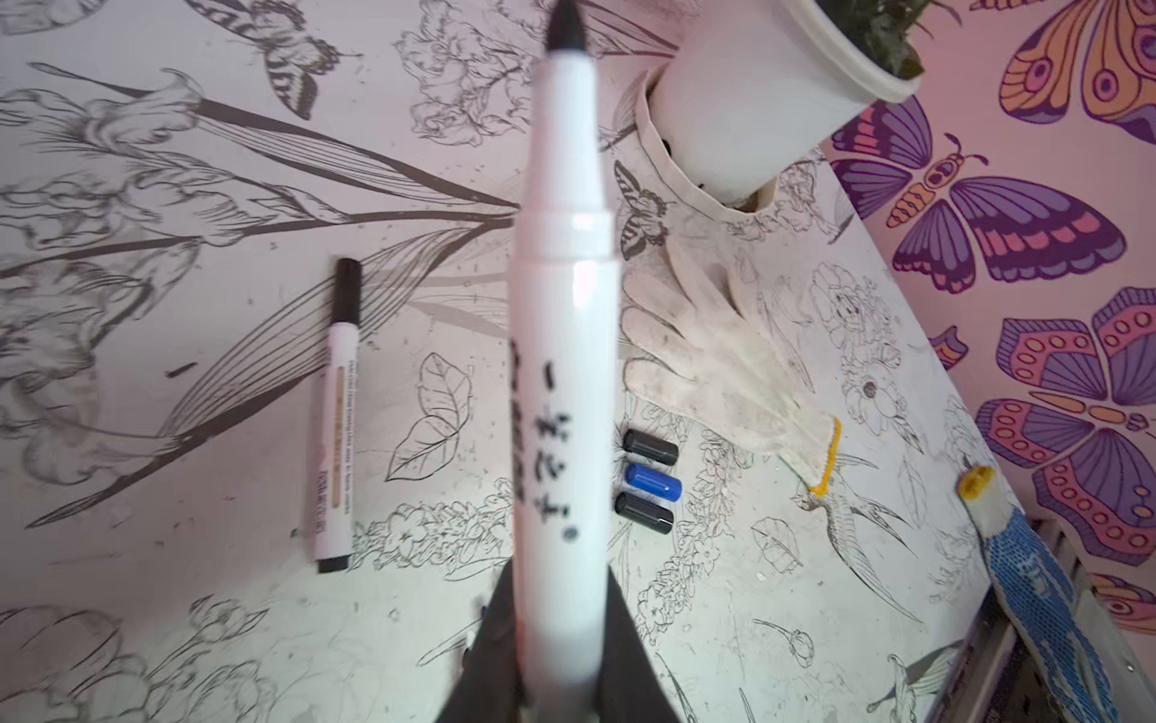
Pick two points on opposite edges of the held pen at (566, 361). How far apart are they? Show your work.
True span ~ 1.3 cm
Edges: (511, 360), (617, 362)
Span in pixels = sqrt((617 - 511)**2 + (362 - 360)**2) = 106 px
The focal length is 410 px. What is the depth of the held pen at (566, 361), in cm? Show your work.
Depth = focal length * true span / span in pixels = 410 * 1.3 / 106 = 5.0 cm
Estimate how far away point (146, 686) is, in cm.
14.3
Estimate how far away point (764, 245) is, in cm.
39.8
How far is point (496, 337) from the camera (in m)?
0.243
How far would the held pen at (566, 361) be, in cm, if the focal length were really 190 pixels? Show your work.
Depth = focal length * true span / span in pixels = 190 * 1.3 / 106 = 2.3 cm
